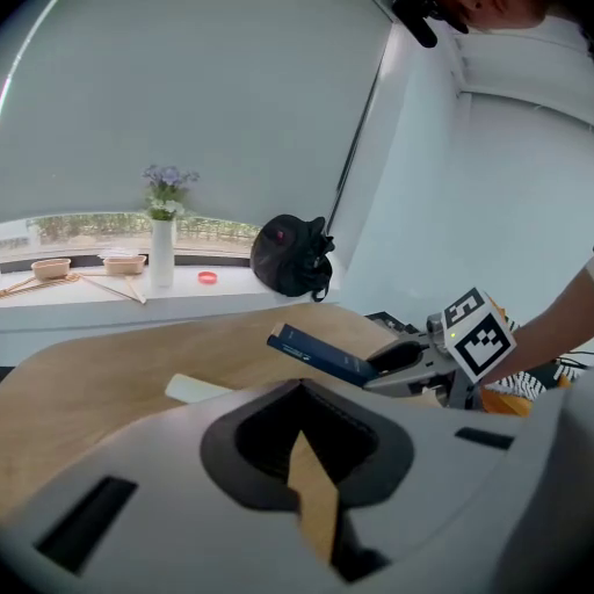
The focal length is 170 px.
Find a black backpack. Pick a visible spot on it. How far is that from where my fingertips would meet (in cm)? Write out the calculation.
Where the fingertips would meet: at (309, 376), depth ≈ 11.0 cm
Black backpack: at (291, 256), depth ≈ 68.5 cm
Forward = object depth − fingertip depth = 68.5 − 11.0 = 57.5 cm
Right of the fingertips ≈ -3.1 cm
Down from the fingertips ≈ -20.7 cm
Distance = √(forward² + right² + down²) = √(57.5² + (-3.1)² + (-20.7)²) = 61.2 cm
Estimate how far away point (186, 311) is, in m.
0.567
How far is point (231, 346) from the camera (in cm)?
33.7
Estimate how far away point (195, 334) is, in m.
0.331
